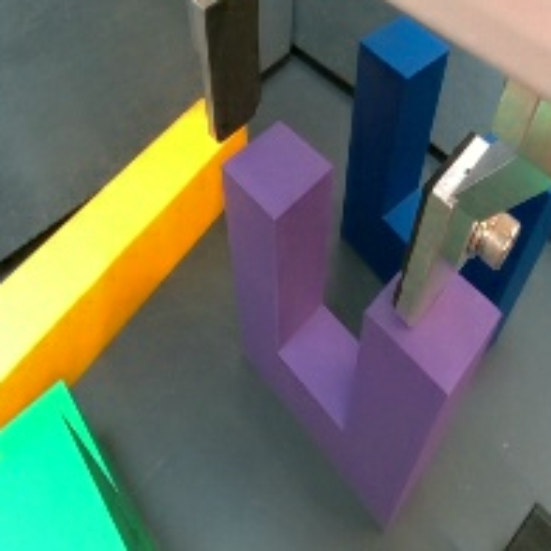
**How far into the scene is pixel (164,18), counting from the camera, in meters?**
Around 0.317 m.

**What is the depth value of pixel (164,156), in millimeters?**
The depth is 264 mm.

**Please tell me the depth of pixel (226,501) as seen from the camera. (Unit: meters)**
Pixel (226,501) sits about 0.204 m away.

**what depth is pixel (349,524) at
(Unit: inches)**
It's about 7.8 in away.

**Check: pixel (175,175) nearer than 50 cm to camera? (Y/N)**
Y

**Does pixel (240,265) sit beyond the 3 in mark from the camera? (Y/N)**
Y

